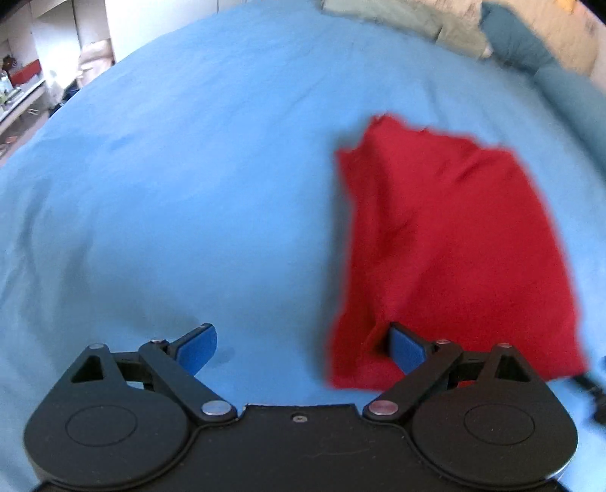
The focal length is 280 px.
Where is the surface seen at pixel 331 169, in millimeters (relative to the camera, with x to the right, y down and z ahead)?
(27, -81, 235)

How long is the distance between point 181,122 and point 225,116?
4.6 cm

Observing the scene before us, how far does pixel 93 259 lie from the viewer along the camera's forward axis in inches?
6.50

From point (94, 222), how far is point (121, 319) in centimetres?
9.0

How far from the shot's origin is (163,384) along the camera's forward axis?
6.9cm

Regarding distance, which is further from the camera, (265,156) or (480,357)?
(265,156)

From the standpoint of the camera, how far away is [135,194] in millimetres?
197

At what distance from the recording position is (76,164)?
207 millimetres

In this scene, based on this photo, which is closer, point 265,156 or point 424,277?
point 424,277

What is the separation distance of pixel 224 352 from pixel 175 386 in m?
0.086

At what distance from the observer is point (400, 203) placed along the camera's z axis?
0.182 meters

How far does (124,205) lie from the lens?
0.191m

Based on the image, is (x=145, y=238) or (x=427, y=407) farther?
(x=145, y=238)

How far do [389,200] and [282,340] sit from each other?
116 millimetres

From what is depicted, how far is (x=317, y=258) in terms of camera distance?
18.8 cm

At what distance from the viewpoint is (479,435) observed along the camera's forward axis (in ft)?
0.146

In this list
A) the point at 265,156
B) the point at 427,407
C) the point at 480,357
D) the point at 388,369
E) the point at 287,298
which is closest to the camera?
the point at 427,407

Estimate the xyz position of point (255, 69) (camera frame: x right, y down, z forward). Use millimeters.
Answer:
(-63, -274, 329)

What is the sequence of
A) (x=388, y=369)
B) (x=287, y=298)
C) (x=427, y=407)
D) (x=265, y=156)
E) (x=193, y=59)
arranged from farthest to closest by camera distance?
1. (x=193, y=59)
2. (x=265, y=156)
3. (x=287, y=298)
4. (x=388, y=369)
5. (x=427, y=407)

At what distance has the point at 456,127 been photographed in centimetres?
32.5

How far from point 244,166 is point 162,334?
0.148m

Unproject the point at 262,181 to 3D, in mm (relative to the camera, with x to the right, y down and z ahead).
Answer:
(-30, -65, 218)

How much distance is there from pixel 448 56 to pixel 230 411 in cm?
97.7
